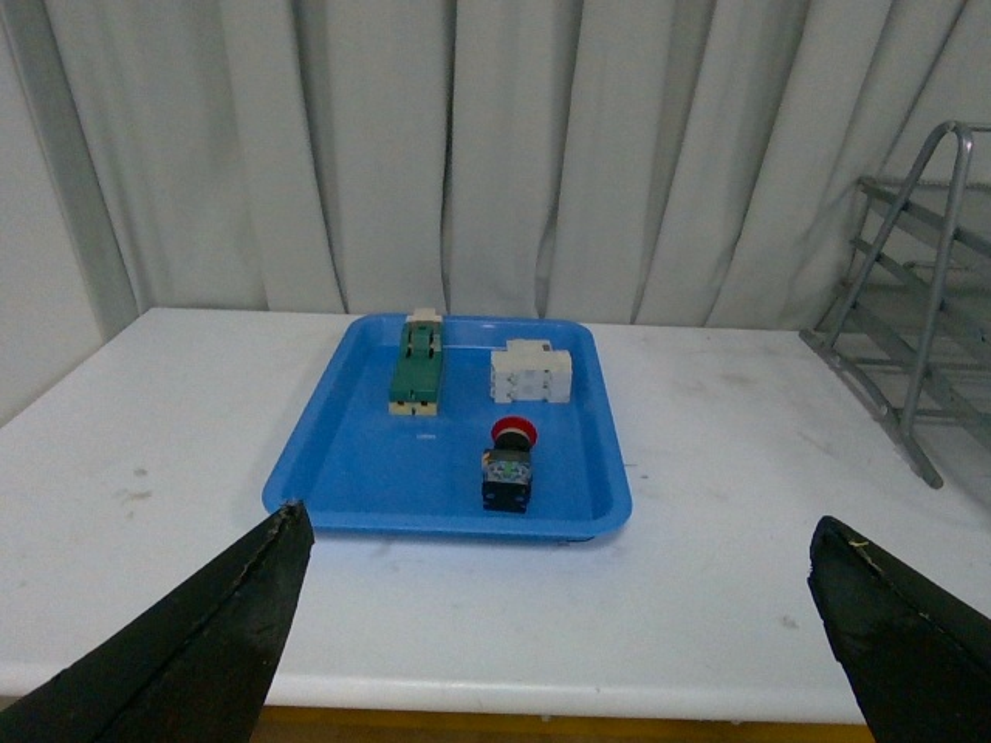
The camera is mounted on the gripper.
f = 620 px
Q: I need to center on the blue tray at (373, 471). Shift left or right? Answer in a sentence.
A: From the hand's current position, the blue tray is to the left.
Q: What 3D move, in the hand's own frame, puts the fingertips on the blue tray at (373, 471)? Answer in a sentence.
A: The TCP reaches the blue tray at (373, 471) after a tool-frame translation of 107mm left, 246mm down and 322mm forward.
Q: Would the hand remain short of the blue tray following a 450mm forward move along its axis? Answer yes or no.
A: no
